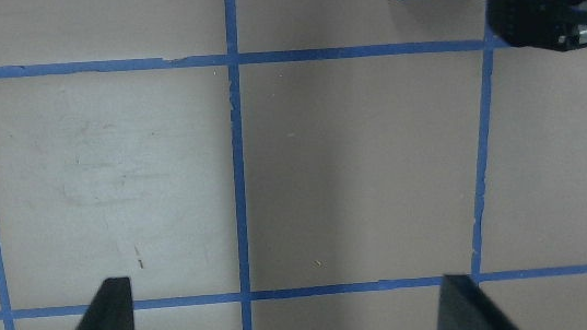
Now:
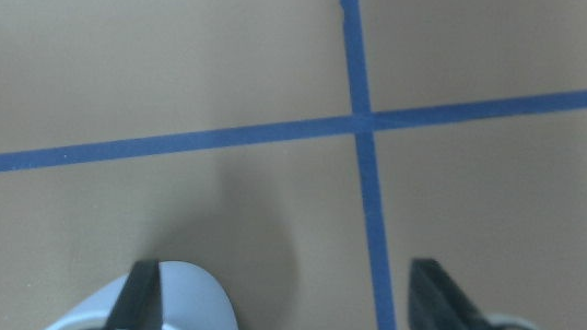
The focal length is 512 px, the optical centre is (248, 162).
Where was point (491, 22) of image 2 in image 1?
out of view
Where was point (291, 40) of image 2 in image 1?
out of view
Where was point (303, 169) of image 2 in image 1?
out of view
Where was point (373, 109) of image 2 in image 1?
out of view
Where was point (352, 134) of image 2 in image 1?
out of view
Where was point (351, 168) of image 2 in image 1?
out of view
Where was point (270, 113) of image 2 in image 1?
out of view
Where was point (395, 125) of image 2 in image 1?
out of view
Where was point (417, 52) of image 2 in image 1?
out of view
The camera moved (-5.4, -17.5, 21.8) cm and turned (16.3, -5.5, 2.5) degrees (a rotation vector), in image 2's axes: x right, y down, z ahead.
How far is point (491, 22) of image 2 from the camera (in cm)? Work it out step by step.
In image 1: out of view, so can't triangulate
Depth ≈ 26.5 cm
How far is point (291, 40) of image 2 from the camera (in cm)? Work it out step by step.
In image 1: out of view, so can't triangulate
Depth ≈ 26.8 cm
